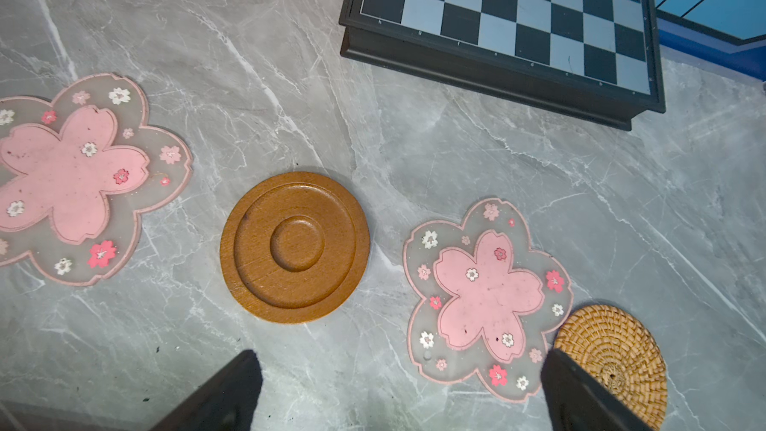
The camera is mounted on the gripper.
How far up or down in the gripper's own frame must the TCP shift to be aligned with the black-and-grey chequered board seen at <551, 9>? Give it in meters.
0.117 m up
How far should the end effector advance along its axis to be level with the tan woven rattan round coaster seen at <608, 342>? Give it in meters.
roughly 0.107 m
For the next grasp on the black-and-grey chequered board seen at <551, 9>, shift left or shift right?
right
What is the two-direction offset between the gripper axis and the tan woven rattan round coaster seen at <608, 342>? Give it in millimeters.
183 mm to the right, then 128 mm down
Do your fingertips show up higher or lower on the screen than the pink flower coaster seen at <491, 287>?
lower
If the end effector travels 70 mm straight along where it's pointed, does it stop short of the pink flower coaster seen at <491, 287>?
yes
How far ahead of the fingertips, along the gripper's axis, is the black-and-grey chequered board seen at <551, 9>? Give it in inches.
roughly 10.6 in
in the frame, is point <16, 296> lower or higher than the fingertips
higher
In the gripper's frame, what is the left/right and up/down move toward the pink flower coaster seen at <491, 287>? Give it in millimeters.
81 mm to the right, then 87 mm down
